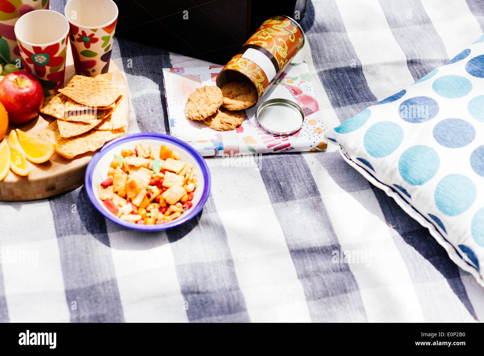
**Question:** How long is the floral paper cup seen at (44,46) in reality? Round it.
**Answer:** ~12 centimetres

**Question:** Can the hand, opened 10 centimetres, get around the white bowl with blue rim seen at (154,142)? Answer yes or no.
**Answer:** no

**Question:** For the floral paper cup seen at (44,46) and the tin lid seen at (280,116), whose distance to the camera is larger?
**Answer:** the tin lid

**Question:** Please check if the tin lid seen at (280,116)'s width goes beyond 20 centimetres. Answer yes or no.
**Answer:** no

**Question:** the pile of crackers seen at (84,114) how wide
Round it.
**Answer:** ~13 centimetres

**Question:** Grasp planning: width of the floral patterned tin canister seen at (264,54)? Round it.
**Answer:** ~8 centimetres

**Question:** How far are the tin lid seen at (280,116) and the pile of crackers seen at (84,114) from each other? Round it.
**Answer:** ~33 centimetres

